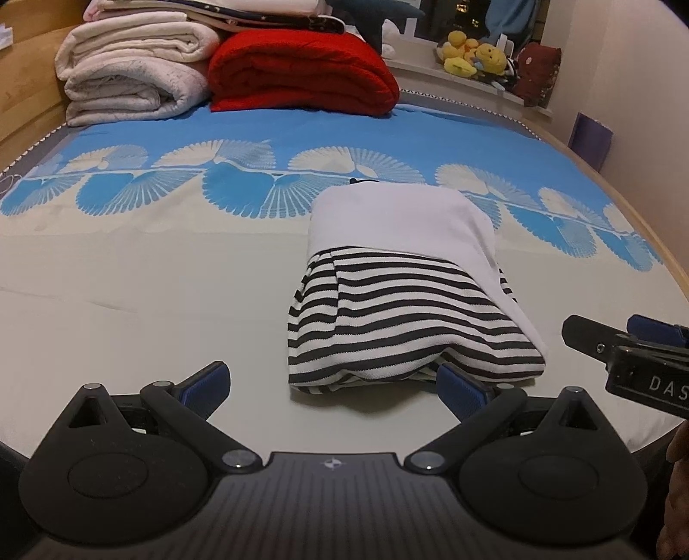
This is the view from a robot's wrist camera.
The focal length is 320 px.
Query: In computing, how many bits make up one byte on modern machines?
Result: Eight bits
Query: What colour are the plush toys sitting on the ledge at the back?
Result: Mostly yellow
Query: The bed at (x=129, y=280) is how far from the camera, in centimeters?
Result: 34.1 cm.
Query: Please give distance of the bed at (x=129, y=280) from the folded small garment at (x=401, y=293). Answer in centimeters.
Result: 32.5 cm.
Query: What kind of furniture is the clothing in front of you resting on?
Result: A bed with a sheet on it
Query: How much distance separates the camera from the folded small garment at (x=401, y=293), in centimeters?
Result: 27.5 cm.
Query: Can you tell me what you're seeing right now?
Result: A folded garment with black and white stripes lies on a bed in front of my gripper, with folded blankets stacked at the back and plush toys on a ledge.
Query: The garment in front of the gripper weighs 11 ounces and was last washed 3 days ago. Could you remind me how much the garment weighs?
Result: The garment weighs 11 ounces.
